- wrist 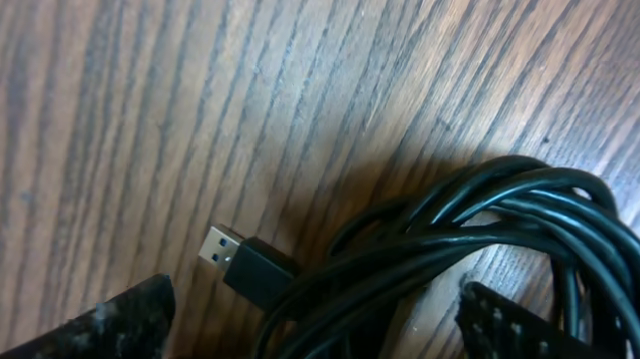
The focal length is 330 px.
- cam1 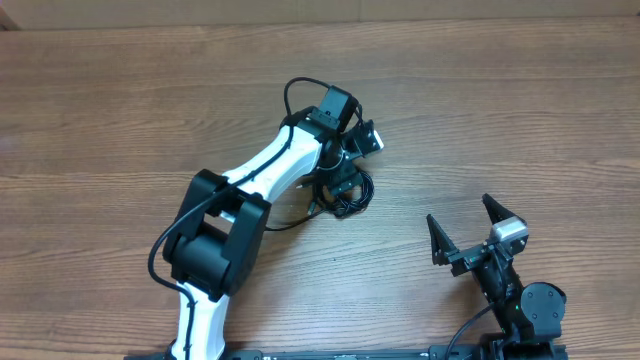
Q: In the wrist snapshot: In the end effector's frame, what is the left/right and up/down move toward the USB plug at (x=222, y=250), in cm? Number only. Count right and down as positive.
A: -3.2, -0.3
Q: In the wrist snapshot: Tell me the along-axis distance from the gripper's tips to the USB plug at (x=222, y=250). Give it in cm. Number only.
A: 1.7
